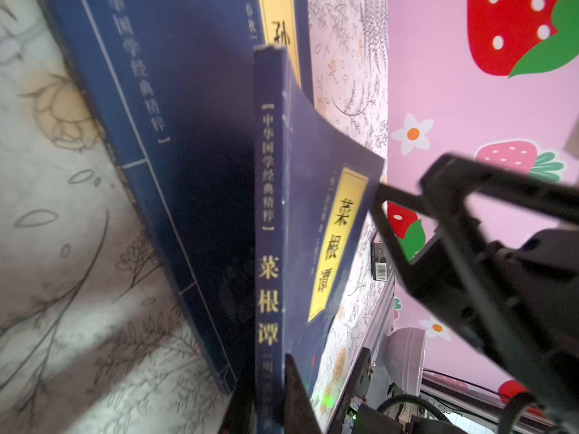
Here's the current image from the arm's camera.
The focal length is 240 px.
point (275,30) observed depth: 13.9 cm
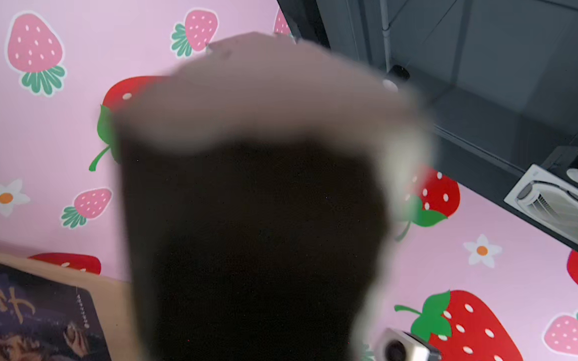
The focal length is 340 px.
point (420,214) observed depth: 80.3 cm
